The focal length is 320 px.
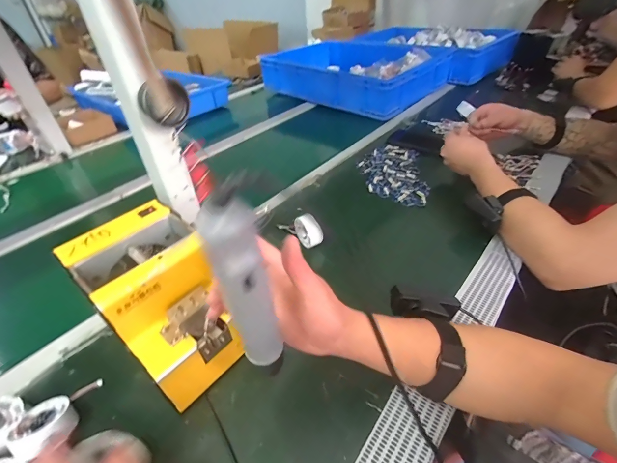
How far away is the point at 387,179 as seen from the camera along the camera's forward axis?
2.255 ft

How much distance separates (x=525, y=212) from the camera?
18.52 inches

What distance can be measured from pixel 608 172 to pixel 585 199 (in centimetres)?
10.9

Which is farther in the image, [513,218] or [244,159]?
[244,159]

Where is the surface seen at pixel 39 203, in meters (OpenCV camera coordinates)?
(-0.713, -0.073, 0.843)

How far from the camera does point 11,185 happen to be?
2.579 ft

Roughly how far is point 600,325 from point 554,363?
343mm

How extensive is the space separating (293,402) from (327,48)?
4.462 ft

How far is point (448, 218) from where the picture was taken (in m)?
0.597

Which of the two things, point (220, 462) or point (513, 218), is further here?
point (513, 218)

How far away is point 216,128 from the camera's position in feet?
3.921

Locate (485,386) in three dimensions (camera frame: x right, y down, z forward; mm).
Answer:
(173, 151, 311)

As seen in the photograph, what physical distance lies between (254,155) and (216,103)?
22.4 cm

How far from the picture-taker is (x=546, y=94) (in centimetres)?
108.4

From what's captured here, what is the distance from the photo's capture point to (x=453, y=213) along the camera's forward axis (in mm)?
586

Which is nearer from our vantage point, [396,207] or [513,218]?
[513,218]

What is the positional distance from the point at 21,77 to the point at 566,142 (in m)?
1.309

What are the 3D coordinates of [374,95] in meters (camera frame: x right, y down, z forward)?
(0.194, -0.401, 0.937)

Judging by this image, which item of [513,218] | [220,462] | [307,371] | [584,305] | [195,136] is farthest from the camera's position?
[195,136]

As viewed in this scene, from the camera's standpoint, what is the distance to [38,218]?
85.6cm

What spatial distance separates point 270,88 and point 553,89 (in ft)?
3.185

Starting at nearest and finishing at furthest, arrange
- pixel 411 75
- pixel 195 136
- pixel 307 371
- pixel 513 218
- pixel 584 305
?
1. pixel 307 371
2. pixel 513 218
3. pixel 584 305
4. pixel 411 75
5. pixel 195 136

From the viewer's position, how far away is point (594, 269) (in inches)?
16.60
